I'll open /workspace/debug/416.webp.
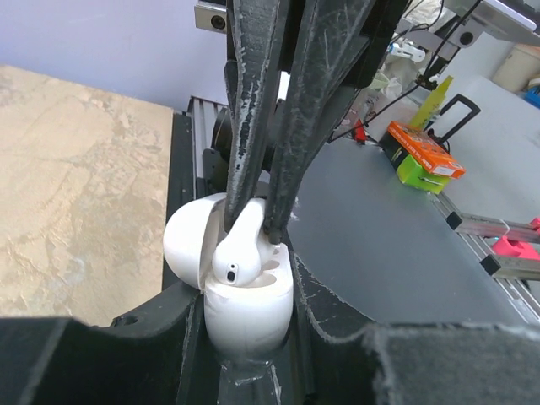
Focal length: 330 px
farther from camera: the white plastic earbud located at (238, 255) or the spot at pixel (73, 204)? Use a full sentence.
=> Between the white plastic earbud located at (238, 255) and the spot at pixel (73, 204), the object deeper in the scene is the spot at pixel (73, 204).
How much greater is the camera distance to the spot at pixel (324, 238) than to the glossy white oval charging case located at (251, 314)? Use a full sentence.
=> The offset in depth of the spot at pixel (324, 238) relative to the glossy white oval charging case located at (251, 314) is 402 mm.
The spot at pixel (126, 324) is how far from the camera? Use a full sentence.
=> The camera depth at the spot at pixel (126, 324) is 68 mm.
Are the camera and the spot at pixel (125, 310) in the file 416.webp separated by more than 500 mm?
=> no
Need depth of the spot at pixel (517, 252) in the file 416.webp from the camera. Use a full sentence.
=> By my estimate, the spot at pixel (517, 252) in the file 416.webp is 653 mm from the camera.
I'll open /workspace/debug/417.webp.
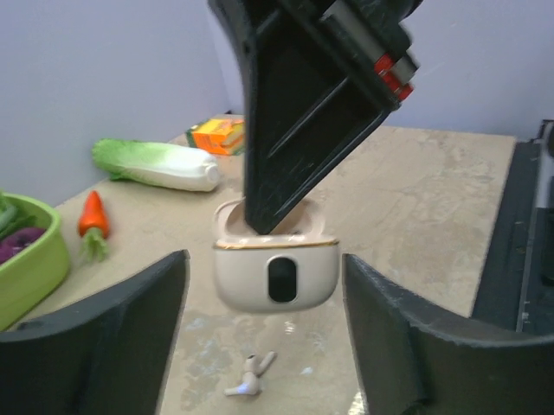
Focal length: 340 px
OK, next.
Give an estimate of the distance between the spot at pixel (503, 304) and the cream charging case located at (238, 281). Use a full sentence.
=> The Euclidean distance from the spot at pixel (503, 304) to the cream charging case located at (238, 281) measures 305 mm.
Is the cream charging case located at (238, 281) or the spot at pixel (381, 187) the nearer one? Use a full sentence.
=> Of the spot at pixel (381, 187) and the cream charging case located at (238, 281), the one nearer the lens is the cream charging case located at (238, 281).
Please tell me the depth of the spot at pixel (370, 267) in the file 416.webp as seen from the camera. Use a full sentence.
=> In camera coordinates, the spot at pixel (370, 267) in the file 416.webp has a depth of 470 mm.
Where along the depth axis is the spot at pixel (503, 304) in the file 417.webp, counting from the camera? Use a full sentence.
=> The spot at pixel (503, 304) in the file 417.webp appears at a camera distance of 321 mm.
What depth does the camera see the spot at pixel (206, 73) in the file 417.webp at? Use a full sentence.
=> The camera depth at the spot at pixel (206, 73) in the file 417.webp is 876 mm.
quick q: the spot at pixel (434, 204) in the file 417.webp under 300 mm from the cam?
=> no
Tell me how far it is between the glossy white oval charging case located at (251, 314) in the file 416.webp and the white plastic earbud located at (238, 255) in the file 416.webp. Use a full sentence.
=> Going straight from the glossy white oval charging case located at (251, 314) in the file 416.webp to the white plastic earbud located at (238, 255) in the file 416.webp covers 14 mm.
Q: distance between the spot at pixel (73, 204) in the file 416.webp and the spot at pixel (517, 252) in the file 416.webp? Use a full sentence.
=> The spot at pixel (517, 252) in the file 416.webp lies at a distance from the spot at pixel (73, 204) in the file 416.webp of about 774 mm.
